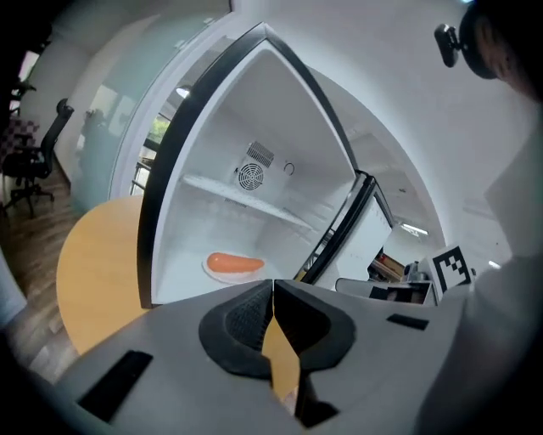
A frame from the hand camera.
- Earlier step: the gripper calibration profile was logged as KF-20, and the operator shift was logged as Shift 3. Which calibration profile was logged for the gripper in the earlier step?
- The gripper calibration profile was logged as KF-20.
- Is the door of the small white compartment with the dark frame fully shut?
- No, it is open.
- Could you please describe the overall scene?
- A wide-angle view shows a black gripper in front of an open, mostly empty white refrigerator with an orange item on a pale dish at the bottom. A rounded yellowish tabletop is on the left, with a dark office chair on a wooden floor beyond it. A black-and-white square marker is visible on the right.
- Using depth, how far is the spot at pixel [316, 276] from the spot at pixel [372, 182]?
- About 32 cm.
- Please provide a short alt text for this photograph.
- A black two-fingered gripper faces an open, dark-framed white refrigerator with an orange item inside.
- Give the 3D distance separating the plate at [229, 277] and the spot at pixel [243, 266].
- Estimated: 5 cm.
